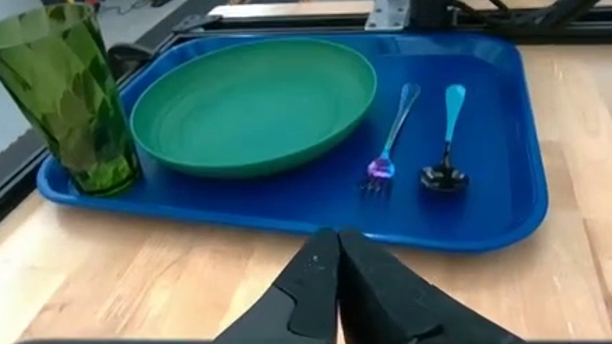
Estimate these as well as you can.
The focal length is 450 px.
Which has the lower depth value, the spot at (x=533, y=185) or the spoon at (x=450, y=140)? Tell me briefly.
The spot at (x=533, y=185).
closer to camera: the spot at (x=278, y=90) or the fork at (x=391, y=139)? Answer in a sentence.
The fork at (x=391, y=139) is in front.
Camera-to-spot at (x=345, y=284) range (centimeters)? A rough figure will do. Answer in a sentence.
I'd estimate 9 cm.
Is the spot at (x=215, y=118) further back in the scene than the spot at (x=199, y=234)? Reply YES or NO.
YES.
Guess how far the spot at (x=253, y=320) is from the lens. I need it in centimeters. A rough figure will do. Tell me briefly.
Roughly 6 cm.
Compute the depth of the spot at (x=387, y=288) in camera coordinates. I need it in centimeters. A rough figure will do. Answer in a sentence.
It's roughly 7 cm from the lens.
distance from the spoon at (x=450, y=140) to the fork at (x=391, y=139) (centimeters)? A rough figure will do. Tell me briefly.
Roughly 5 cm.
